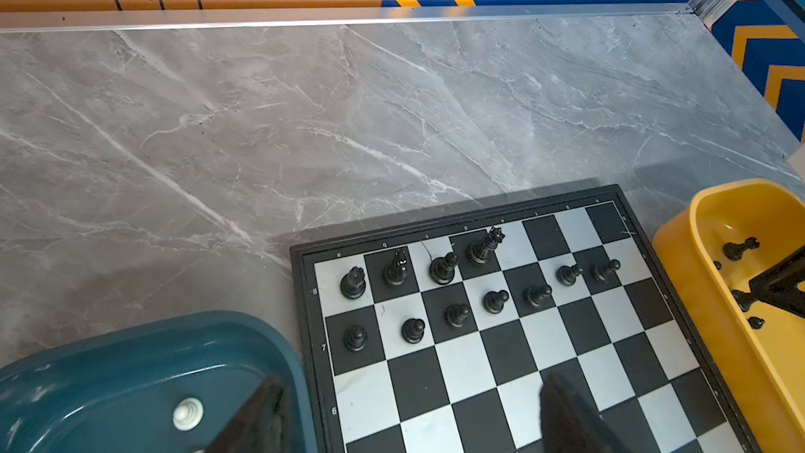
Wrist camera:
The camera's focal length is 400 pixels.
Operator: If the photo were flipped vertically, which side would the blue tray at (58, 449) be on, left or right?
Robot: left
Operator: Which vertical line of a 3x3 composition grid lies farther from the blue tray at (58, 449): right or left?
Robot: right
